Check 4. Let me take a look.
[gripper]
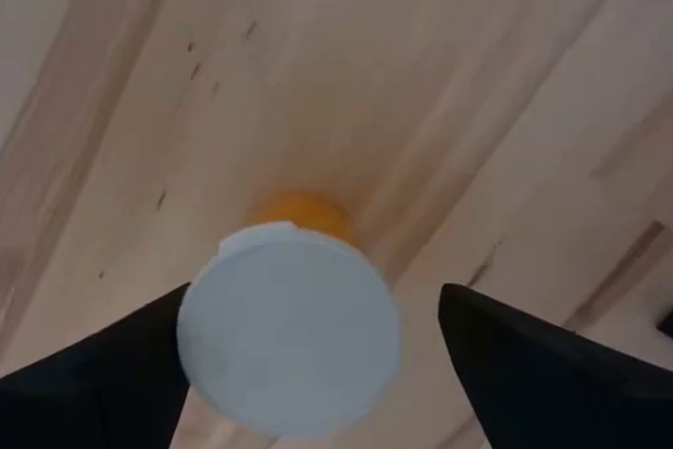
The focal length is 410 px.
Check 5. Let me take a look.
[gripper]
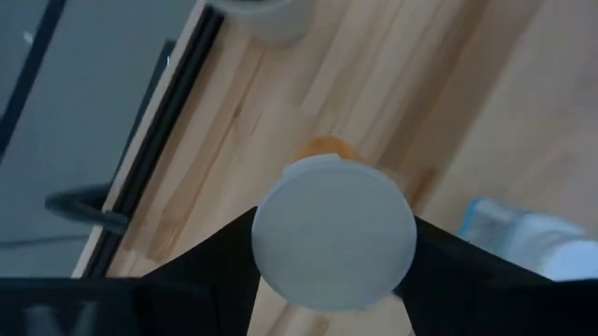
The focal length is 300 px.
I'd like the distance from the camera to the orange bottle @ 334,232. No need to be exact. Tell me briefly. Around 83 mm.
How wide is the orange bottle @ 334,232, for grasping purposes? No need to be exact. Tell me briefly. About 44 mm.
